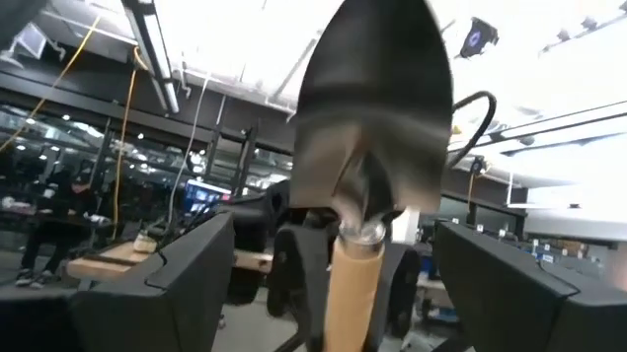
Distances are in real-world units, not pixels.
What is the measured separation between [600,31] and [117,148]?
16.230 ft

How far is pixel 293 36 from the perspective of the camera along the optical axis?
3.04 metres

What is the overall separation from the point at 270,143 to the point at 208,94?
115.4cm

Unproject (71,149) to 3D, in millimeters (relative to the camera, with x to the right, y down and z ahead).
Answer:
(-3024, -333, 3983)

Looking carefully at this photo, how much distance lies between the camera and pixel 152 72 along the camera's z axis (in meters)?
2.84

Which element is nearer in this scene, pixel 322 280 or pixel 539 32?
pixel 322 280

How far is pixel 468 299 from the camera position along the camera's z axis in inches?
3.32

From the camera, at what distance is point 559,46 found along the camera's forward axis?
217.2 cm

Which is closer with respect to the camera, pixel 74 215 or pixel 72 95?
pixel 74 215

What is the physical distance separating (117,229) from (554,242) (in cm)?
625.0

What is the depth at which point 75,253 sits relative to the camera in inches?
140.92

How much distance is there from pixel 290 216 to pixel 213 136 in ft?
15.62

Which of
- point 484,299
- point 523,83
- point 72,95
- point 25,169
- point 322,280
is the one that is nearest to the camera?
point 484,299

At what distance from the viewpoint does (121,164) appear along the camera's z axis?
417.7 centimetres

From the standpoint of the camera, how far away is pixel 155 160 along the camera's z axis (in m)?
4.36

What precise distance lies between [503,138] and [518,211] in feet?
10.05

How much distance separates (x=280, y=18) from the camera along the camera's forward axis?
2.79m

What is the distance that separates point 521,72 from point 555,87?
0.30 metres

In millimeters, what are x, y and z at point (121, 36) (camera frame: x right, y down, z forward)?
(-2312, -1680, 3857)

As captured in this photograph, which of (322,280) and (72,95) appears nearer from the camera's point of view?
(322,280)

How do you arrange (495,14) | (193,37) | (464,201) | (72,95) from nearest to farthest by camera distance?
1. (495,14)
2. (193,37)
3. (72,95)
4. (464,201)

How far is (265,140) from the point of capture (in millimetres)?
4961

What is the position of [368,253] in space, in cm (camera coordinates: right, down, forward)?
(2.0, 2.9, 11.7)
